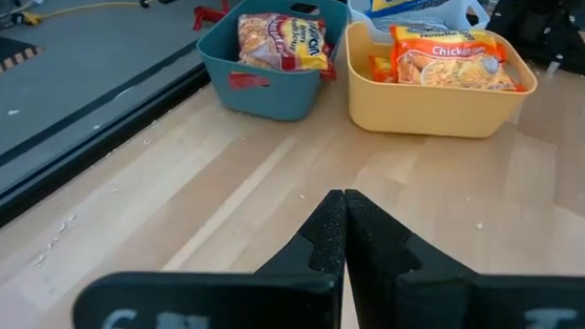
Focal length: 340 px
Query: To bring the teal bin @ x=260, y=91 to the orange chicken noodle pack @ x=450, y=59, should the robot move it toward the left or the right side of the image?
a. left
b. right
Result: b. right
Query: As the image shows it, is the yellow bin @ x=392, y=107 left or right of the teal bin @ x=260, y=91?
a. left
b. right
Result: b. right
